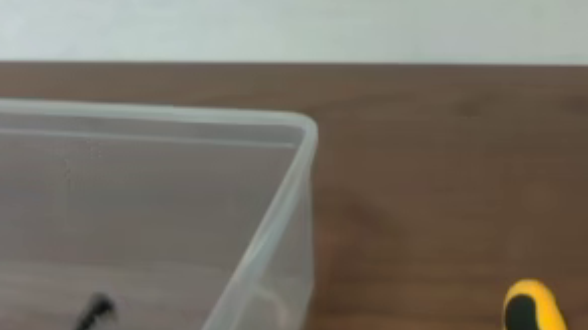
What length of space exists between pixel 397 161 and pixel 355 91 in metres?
0.121

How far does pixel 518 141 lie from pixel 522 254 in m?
0.130

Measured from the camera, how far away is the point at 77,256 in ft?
1.267

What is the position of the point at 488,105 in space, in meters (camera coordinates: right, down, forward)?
(0.159, -0.049, 0.517)

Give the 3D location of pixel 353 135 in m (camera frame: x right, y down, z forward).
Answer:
(0.047, -0.022, 0.498)

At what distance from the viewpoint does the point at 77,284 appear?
388 mm

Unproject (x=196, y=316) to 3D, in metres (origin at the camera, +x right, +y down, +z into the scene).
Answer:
(-0.048, 0.078, 0.354)

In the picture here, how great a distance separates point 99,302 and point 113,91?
282mm

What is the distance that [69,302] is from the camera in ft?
1.236

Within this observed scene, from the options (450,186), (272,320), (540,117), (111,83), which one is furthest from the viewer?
(111,83)

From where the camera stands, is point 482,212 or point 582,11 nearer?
point 482,212

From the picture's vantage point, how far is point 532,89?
0.534 meters

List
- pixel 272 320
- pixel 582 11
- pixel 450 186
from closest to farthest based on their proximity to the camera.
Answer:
pixel 272 320, pixel 450 186, pixel 582 11

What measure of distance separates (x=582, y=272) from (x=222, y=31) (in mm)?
417

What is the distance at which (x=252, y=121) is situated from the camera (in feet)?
0.972

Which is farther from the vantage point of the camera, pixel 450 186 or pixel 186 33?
pixel 186 33

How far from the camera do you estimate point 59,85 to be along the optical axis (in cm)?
63.3

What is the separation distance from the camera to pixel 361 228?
1.318ft

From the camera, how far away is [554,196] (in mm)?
404

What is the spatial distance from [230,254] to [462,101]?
26.9 cm

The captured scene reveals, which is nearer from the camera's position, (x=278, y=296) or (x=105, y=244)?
(x=278, y=296)

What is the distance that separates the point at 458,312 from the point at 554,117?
0.229 meters

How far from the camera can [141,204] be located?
1.081 feet
